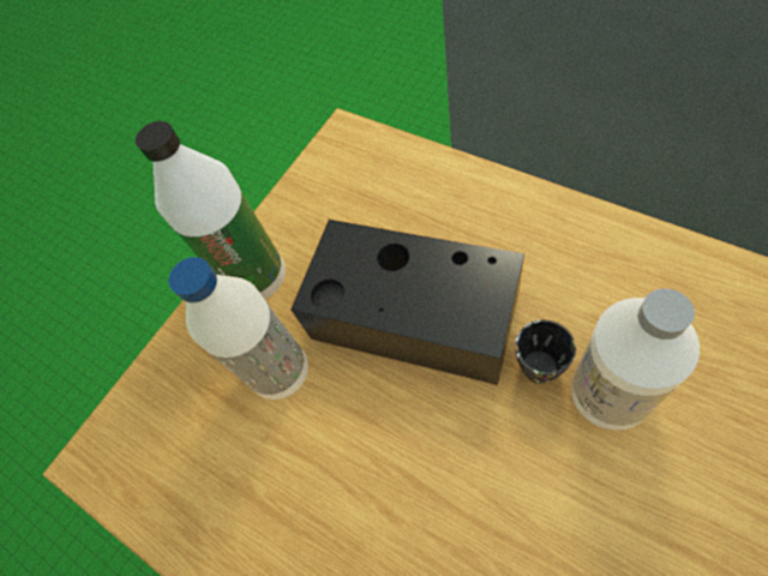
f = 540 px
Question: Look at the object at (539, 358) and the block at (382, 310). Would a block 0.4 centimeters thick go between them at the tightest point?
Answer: Yes

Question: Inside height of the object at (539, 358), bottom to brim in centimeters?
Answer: 5.1

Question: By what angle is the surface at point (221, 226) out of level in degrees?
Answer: 90

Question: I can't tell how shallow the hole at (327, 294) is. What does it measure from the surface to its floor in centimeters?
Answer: 1.0

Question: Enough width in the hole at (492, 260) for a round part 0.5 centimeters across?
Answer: Yes

